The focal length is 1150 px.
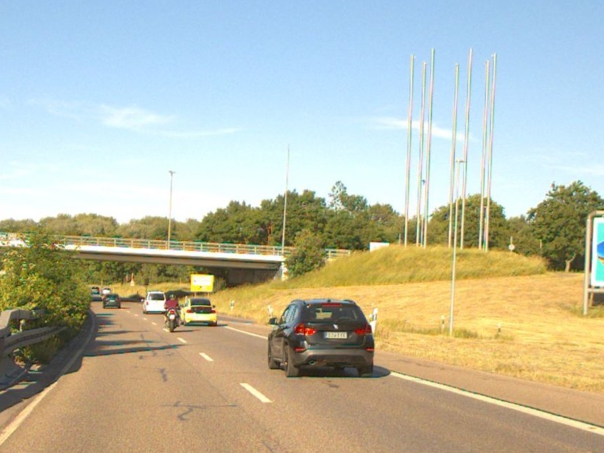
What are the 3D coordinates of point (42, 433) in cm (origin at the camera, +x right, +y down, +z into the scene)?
(-289, 220, 1254)

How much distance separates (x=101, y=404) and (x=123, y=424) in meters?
2.76

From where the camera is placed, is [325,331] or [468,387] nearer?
[468,387]

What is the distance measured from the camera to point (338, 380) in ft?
71.5

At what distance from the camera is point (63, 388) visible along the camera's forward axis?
747 inches

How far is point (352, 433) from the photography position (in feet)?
43.0

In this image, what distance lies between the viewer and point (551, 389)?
20.5m

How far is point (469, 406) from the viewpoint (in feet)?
55.3

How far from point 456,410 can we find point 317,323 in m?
6.40

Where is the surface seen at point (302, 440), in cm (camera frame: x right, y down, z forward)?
(0, 221, 1242)

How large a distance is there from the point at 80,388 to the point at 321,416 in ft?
18.2

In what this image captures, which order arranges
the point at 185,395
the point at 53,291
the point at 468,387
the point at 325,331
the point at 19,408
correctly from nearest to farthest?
the point at 19,408, the point at 185,395, the point at 468,387, the point at 325,331, the point at 53,291

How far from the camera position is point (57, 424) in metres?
13.5

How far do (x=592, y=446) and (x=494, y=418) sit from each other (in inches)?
111

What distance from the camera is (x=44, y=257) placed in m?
34.1

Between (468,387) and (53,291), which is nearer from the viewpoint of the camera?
(468,387)

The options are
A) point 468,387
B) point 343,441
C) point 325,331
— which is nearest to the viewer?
point 343,441

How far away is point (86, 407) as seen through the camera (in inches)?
616

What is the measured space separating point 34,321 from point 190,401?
33.8ft

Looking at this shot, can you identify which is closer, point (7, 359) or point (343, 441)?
point (343, 441)

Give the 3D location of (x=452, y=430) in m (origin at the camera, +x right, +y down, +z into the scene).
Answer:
(1.77, 2.29, 13.68)

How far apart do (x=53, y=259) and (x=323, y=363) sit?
46.3ft

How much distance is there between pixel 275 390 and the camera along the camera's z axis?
19379 millimetres
